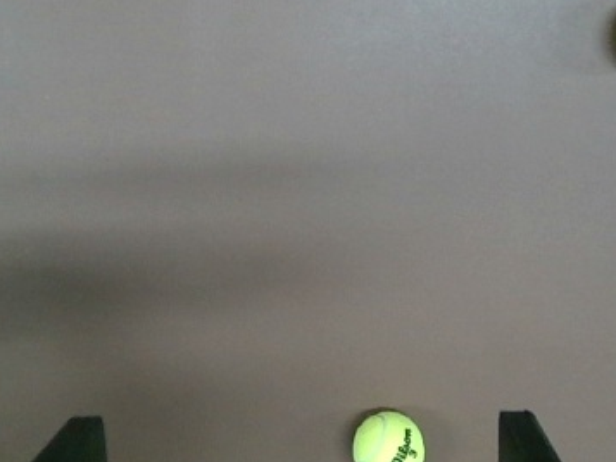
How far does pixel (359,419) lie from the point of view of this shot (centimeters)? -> 68.0 cm
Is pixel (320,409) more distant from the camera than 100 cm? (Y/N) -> N
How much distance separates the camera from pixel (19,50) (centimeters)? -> 60.6 cm
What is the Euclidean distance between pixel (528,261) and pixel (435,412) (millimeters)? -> 179 mm
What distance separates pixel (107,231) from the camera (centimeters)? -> 64.5 cm
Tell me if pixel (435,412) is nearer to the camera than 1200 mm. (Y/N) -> Y
